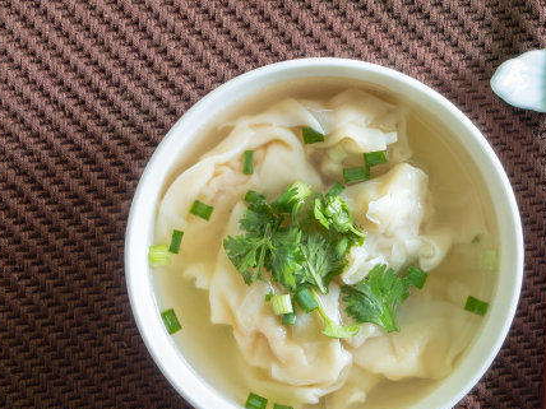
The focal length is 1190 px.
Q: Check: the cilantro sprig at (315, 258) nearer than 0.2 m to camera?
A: no
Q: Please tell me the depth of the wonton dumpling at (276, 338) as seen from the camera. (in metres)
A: 0.438
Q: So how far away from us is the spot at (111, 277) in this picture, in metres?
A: 0.465
